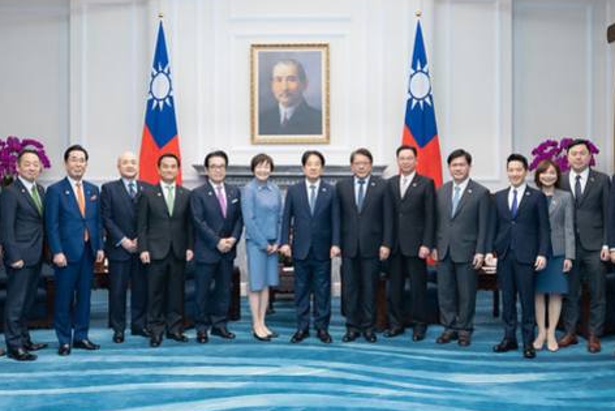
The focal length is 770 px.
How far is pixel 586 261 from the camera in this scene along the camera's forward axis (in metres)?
5.84

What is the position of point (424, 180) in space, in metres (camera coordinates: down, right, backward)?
(-0.20, 0.92, -6.11)

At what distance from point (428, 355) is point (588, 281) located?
139cm

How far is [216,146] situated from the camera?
29.1 ft

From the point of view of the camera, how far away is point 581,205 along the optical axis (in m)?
5.81

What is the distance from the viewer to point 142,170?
839 centimetres

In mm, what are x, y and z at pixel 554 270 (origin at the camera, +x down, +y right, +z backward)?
(481, 1834, -5774)

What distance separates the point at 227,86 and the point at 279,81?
609 mm

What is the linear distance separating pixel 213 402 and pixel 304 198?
207 cm

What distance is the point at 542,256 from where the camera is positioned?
5608 mm

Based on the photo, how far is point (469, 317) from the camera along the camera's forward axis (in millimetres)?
6031

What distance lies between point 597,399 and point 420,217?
6.58 ft

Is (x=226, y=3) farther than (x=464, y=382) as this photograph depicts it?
Yes

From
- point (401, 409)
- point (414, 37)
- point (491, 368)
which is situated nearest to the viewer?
point (401, 409)

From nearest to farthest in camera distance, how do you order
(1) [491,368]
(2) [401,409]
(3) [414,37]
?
(2) [401,409] → (1) [491,368] → (3) [414,37]

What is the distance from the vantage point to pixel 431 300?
6.86 m

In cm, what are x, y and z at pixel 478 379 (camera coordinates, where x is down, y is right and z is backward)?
(111, 110, -502)

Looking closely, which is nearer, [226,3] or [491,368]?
[491,368]

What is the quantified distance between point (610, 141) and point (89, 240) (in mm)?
6242

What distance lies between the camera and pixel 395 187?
6.15m

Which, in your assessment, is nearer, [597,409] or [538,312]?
[597,409]

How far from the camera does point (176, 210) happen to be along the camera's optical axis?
234 inches

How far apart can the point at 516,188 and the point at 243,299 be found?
3627 mm
